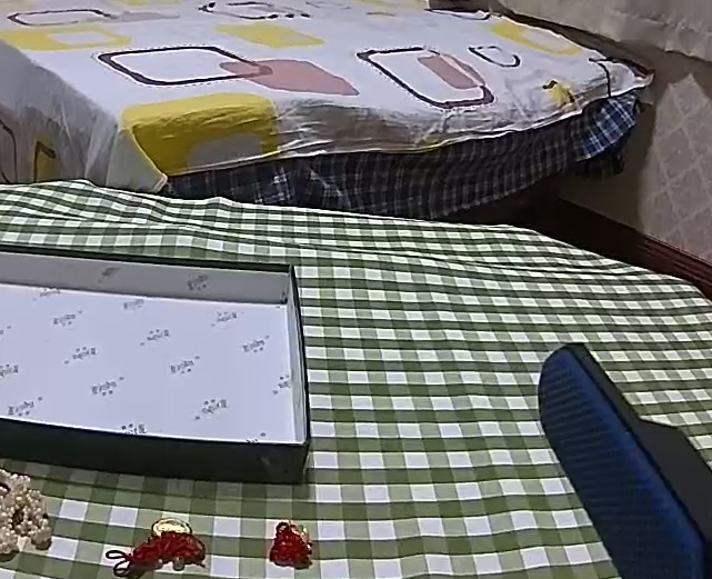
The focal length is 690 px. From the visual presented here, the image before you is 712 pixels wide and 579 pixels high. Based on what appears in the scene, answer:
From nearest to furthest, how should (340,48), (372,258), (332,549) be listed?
1. (332,549)
2. (372,258)
3. (340,48)

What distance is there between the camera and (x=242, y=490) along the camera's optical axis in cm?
39.2

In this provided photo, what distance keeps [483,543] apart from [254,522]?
132 mm

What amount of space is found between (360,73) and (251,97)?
0.316 m

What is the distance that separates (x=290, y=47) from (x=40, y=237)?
749 millimetres

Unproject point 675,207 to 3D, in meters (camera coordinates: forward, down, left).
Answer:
(1.753, -0.193, -0.901)

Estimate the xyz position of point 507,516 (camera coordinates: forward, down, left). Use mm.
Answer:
(397, 141, -95)

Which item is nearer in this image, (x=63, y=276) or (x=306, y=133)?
(x=63, y=276)

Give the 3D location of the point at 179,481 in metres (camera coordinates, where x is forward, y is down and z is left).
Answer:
(0.390, 0.118, 0.102)

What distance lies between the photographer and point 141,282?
0.548m

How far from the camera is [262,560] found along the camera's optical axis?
1.150ft

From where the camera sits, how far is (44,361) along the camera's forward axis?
458 mm

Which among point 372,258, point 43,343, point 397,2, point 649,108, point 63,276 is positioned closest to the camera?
point 43,343

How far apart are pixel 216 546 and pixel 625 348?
39.4 cm

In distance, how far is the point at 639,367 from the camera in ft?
1.810

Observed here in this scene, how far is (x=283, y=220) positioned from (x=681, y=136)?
1.370 m

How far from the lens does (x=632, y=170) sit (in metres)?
1.811

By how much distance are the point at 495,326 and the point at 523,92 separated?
2.976 feet

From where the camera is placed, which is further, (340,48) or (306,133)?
(340,48)

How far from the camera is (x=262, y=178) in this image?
0.902m

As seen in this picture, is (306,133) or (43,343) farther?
(306,133)

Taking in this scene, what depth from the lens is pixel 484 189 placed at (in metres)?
1.336

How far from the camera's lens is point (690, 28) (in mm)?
1512
